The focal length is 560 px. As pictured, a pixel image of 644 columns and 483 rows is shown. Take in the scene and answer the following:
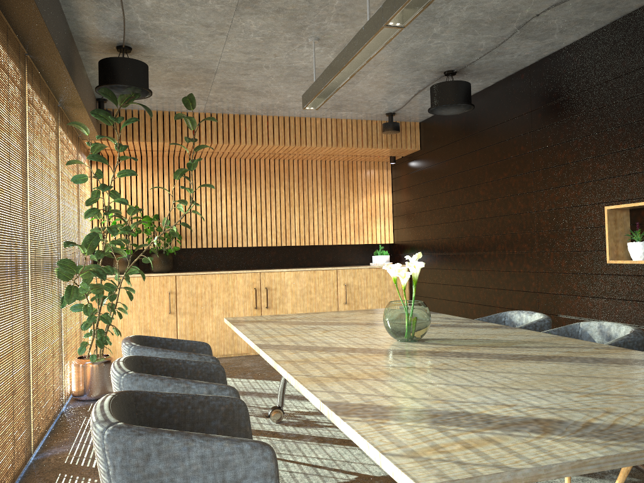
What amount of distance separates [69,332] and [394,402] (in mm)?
5012

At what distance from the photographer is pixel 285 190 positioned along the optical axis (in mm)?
9223

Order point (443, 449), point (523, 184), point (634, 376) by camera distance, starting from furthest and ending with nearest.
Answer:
point (523, 184) > point (634, 376) > point (443, 449)

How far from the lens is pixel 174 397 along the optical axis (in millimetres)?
2433

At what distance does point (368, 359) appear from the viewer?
287cm

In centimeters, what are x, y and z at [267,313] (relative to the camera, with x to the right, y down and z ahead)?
(-82, 109, 845)

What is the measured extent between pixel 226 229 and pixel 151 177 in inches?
54.6

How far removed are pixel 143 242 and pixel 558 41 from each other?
6.39 meters

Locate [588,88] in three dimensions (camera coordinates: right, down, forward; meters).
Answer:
(2.53, -1.45, 5.29)

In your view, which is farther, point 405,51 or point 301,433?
point 405,51

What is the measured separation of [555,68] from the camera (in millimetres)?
5723

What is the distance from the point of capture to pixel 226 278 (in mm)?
8284

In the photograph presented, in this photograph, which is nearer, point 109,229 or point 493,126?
point 109,229

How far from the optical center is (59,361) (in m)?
5.41

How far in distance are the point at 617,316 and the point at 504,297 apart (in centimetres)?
169

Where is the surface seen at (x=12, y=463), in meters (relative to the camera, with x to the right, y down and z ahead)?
(-2.01, 1.44, 3.62)

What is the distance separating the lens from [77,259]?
6763 mm

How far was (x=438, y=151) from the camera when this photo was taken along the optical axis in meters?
8.12

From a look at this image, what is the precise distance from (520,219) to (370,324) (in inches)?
115

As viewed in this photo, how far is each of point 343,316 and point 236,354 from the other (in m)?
3.89

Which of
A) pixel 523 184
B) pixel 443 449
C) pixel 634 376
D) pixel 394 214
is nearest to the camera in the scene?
pixel 443 449

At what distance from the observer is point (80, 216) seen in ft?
23.4

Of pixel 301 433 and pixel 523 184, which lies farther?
pixel 523 184
